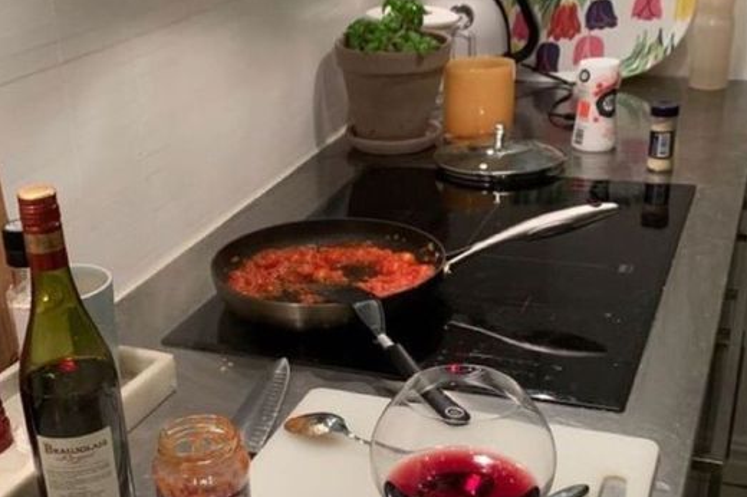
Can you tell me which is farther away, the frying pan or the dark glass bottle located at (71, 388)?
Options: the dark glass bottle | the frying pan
the frying pan
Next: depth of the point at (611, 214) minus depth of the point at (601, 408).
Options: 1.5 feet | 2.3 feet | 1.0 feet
1.5 feet
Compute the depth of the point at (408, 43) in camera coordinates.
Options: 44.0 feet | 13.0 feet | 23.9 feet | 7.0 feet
7.0 feet
